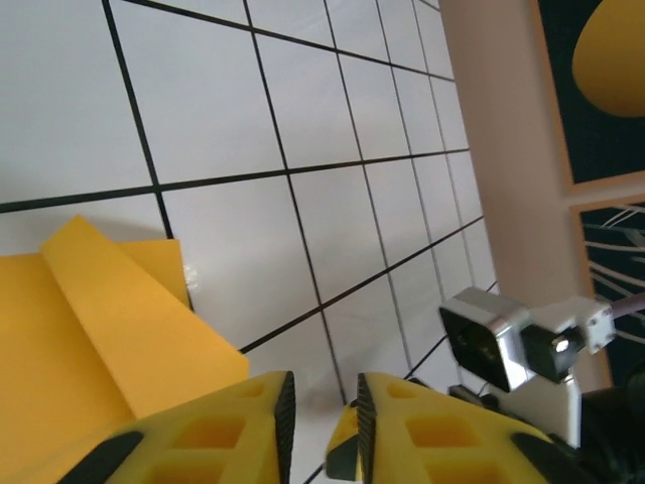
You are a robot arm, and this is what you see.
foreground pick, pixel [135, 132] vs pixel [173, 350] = pixel [173, 350]
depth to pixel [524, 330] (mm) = 181
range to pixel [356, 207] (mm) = 340
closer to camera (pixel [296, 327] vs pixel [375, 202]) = pixel [296, 327]
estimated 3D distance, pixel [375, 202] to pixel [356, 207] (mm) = 32
